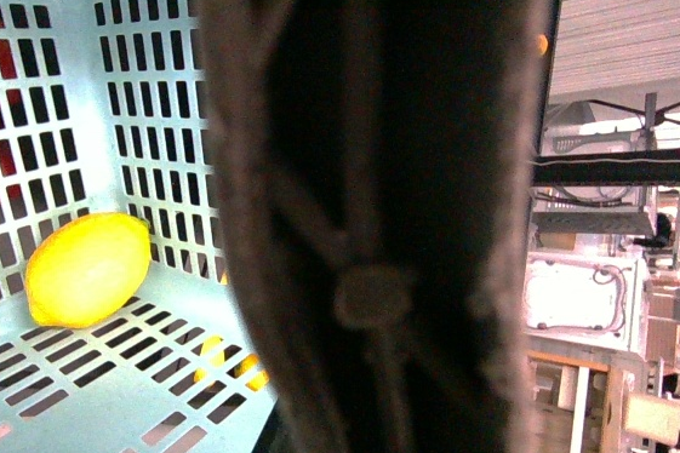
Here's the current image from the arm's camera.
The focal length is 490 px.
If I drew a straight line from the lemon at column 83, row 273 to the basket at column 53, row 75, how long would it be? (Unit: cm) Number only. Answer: 11.8
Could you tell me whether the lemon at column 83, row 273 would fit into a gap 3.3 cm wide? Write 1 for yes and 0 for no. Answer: 0
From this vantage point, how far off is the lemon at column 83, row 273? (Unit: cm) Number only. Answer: 28.4
